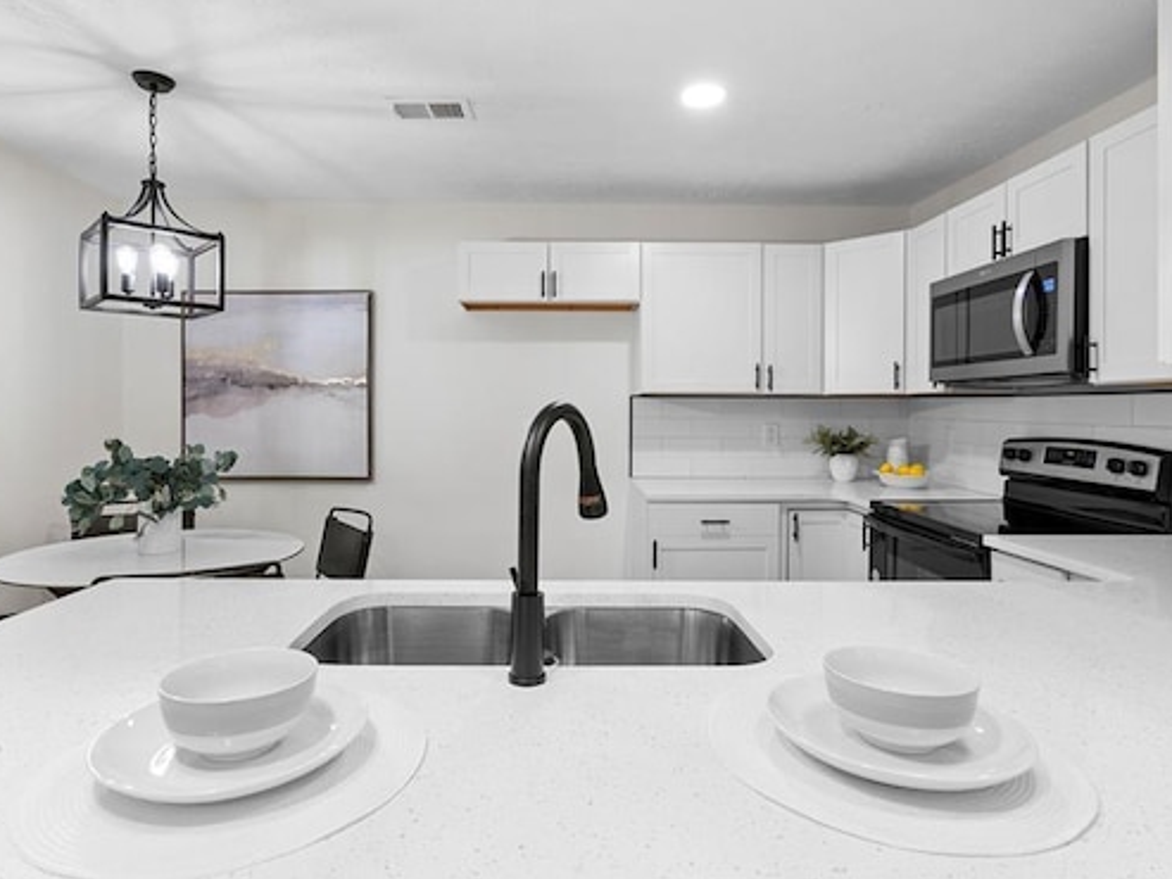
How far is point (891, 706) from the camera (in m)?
0.69
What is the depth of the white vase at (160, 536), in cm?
277.0
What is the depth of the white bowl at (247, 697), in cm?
68.0
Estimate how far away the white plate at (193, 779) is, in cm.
69.0
